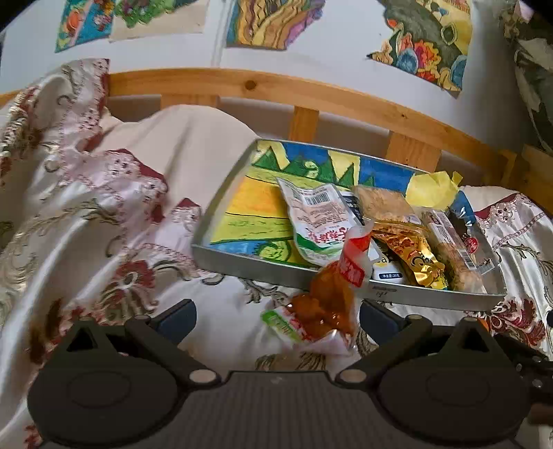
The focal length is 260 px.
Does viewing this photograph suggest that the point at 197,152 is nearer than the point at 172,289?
No

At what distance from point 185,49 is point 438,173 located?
55.6cm

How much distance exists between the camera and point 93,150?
308mm

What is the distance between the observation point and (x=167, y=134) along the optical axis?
339 mm

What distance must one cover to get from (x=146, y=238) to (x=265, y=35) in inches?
17.67

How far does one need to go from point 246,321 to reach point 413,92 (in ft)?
1.784

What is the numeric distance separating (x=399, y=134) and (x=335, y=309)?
391mm

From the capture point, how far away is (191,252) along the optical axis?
24.3cm

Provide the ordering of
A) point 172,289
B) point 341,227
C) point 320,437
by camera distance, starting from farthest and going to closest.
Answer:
1. point 341,227
2. point 172,289
3. point 320,437

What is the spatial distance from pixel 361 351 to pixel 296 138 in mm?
377

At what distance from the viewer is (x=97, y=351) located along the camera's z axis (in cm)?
6.0

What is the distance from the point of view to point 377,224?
0.919 feet

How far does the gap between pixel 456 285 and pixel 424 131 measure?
327mm

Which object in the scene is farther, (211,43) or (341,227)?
(211,43)

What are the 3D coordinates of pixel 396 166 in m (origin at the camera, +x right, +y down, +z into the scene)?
(0.197, -0.122, 0.384)

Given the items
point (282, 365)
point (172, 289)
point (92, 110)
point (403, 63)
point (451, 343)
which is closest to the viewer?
point (451, 343)

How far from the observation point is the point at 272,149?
0.402m

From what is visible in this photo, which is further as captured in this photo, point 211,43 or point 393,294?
point 211,43

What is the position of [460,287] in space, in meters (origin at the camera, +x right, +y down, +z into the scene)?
(0.197, 0.052, 0.221)

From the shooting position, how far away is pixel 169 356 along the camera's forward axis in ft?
0.219

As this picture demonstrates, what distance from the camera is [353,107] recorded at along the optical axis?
1.314ft

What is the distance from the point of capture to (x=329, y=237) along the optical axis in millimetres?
283

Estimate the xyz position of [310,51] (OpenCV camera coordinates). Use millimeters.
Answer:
(65, -375, 408)
